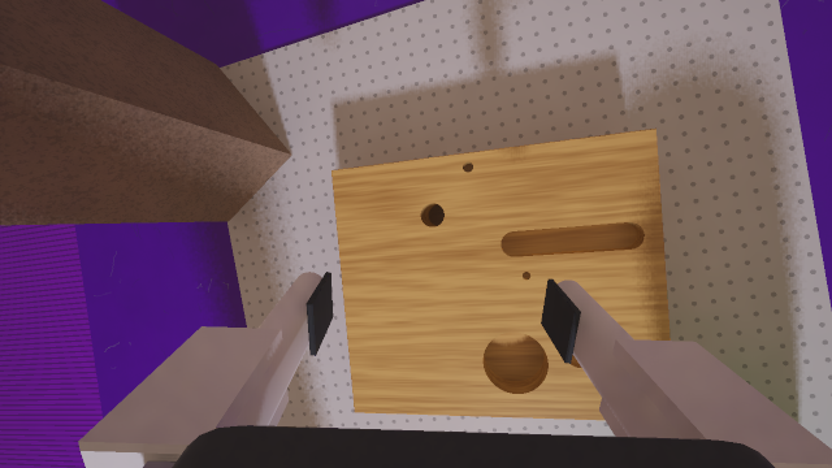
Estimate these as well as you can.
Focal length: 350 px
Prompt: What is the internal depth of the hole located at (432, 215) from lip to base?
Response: 2.8 centimeters

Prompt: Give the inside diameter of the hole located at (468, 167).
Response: 0.6 centimeters

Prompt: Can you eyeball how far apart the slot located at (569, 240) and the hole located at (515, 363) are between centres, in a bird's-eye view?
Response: 7.7 centimeters

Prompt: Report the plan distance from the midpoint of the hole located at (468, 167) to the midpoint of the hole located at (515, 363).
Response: 11.6 centimeters

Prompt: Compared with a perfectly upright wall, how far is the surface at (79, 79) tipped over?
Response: 0 deg

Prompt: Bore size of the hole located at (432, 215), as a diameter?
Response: 1.4 centimeters

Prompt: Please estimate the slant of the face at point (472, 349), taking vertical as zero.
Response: 90 deg

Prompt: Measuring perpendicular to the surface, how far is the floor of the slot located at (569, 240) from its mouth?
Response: 1.0 centimeters

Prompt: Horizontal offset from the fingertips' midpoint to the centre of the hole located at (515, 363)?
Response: 6.2 centimeters

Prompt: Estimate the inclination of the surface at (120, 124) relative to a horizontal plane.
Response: 90 deg

